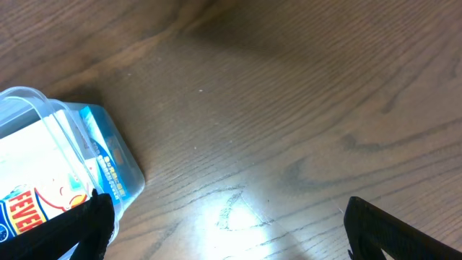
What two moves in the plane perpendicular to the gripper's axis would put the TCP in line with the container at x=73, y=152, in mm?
It's 138mm to the left and 33mm down.
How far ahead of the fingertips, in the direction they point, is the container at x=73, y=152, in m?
That'd be 0.105m.
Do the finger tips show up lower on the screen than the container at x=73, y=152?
Yes.
